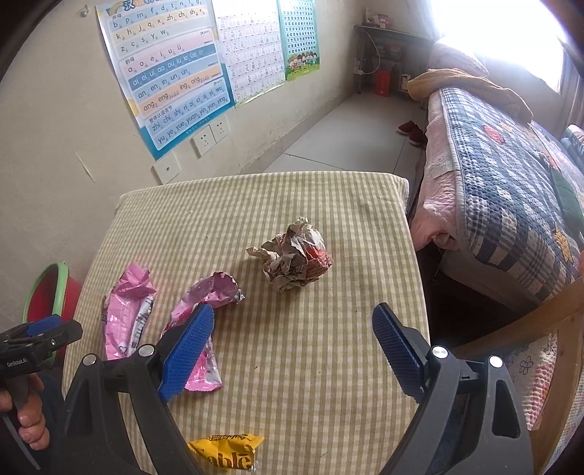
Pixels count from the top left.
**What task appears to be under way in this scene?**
Apparently clearing litter from a table

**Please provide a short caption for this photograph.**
Gripper above a table with crumpled items

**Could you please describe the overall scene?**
A dark two-jawed gripper extends over a table with a striped, woven-looking surface, on which several crumpled pink, yellow and multicoloured items are scattered. Calendars hang on the wall to the left, and a bin with a green rim stands beside the table. A bed with patterned bedding is visible to the right, near a bright window.

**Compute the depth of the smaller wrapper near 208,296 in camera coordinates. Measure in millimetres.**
About 210 millimeters

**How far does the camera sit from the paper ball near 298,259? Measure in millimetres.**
About 210 millimeters

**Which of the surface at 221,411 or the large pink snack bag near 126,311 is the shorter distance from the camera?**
The surface at 221,411

